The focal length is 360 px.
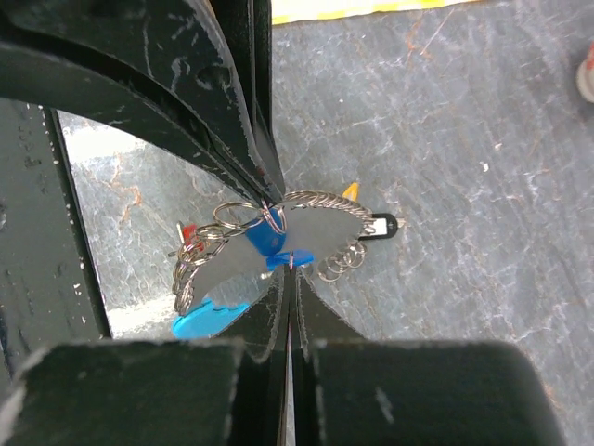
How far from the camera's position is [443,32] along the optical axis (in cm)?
33.7

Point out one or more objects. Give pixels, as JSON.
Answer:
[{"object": "black-headed key", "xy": [380, 226]}, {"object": "yellow key", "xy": [352, 190]}]

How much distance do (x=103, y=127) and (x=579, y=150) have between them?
1.479 ft

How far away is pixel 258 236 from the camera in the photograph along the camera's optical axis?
0.165 meters

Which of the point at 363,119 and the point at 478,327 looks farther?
the point at 478,327

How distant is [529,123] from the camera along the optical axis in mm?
359

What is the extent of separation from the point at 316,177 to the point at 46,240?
0.206m

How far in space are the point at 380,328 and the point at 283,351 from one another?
0.265 m

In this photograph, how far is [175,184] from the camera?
0.277 metres

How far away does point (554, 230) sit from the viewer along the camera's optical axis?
0.365 m

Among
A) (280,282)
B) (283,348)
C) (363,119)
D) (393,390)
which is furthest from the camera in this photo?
(363,119)

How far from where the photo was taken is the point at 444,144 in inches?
13.18

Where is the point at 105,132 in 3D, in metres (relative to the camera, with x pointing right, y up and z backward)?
(-0.140, 0.067, -0.266)

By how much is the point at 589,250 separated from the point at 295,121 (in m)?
0.336

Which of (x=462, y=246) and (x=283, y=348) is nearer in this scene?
(x=283, y=348)

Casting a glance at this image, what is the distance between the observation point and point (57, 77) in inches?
2.70

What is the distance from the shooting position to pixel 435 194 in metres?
0.332

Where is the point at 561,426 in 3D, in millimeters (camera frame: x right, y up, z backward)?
(269, -204, -363)
